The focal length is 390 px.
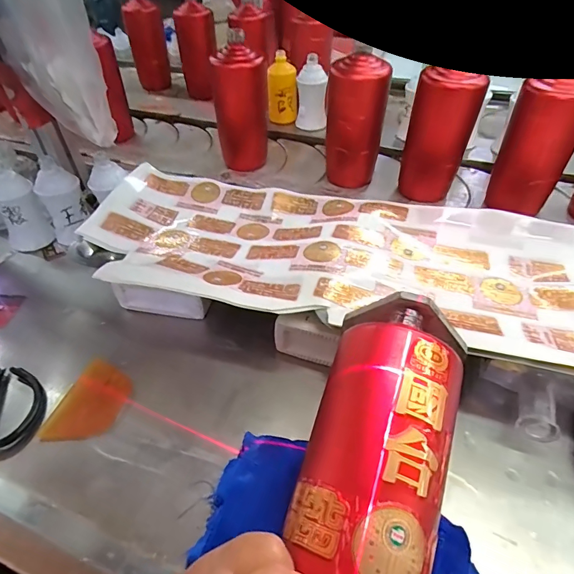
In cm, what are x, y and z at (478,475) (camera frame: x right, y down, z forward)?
(15.7, 15.5, 32.0)

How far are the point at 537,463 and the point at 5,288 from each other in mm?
595

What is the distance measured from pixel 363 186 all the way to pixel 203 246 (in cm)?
28.4

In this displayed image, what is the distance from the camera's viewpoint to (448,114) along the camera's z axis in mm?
491

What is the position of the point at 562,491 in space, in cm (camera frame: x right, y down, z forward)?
(22.2, 16.5, 31.4)

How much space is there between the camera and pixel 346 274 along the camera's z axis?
0.406m

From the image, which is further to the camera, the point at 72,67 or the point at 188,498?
the point at 72,67

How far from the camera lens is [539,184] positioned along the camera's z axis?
19.89 inches

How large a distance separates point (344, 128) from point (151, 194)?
281 millimetres

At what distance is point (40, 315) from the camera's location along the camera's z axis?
19.07 inches

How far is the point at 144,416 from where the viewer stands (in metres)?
0.359

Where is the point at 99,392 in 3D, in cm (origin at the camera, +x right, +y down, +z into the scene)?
(-17.8, 10.1, 37.0)

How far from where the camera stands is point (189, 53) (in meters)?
0.820

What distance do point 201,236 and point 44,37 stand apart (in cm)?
24.9

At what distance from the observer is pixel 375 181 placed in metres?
0.614

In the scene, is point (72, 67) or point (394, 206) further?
point (394, 206)

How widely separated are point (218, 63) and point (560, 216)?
1.732ft

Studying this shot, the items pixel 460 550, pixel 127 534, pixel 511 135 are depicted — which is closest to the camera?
pixel 460 550

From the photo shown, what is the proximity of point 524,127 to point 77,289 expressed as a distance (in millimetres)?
604

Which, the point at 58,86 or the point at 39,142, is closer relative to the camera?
the point at 58,86

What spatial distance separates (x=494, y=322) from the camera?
0.368m

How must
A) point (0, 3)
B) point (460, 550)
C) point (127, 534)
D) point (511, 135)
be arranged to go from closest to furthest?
point (460, 550) → point (127, 534) → point (0, 3) → point (511, 135)

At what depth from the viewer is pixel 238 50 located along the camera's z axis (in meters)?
0.547
